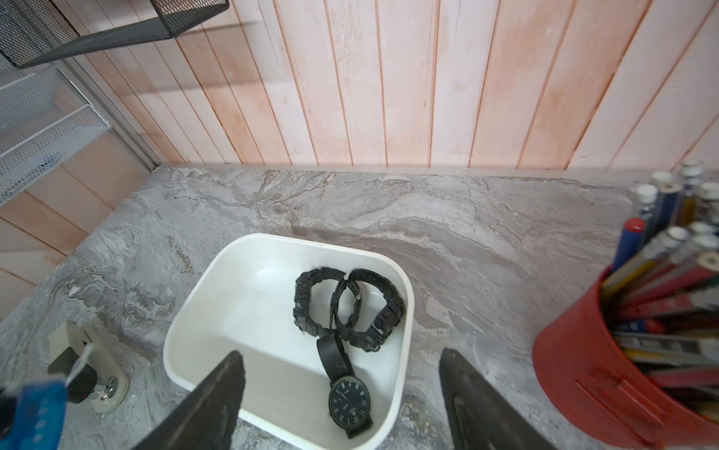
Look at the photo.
tool-frame planar end effector move to the black watch @ (348, 389) = right 0cm; down 16cm
tool-frame planar end effector move to the red pencil tin @ (595, 386) = right 17cm; down 8cm
lateral move to align with the white storage box @ (236, 311) = left 14cm
